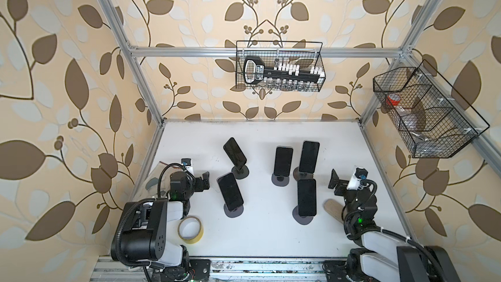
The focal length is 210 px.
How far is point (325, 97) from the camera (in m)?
1.136
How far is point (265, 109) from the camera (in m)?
1.207
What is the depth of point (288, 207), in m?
0.914
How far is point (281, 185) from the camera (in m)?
0.969
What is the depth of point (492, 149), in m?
0.579
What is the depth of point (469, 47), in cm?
67.0
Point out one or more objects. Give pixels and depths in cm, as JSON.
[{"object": "black handled tool in basket", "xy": [255, 71], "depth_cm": 85.8}, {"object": "red cap plastic bottle", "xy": [392, 98], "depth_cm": 88.1}, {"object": "back wire basket", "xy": [288, 66], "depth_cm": 82.5}, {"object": "yellow tape roll", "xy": [190, 229], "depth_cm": 85.5}, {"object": "side wire basket", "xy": [434, 121], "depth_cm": 74.0}, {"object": "back right phone stand", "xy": [298, 175], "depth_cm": 99.2}]
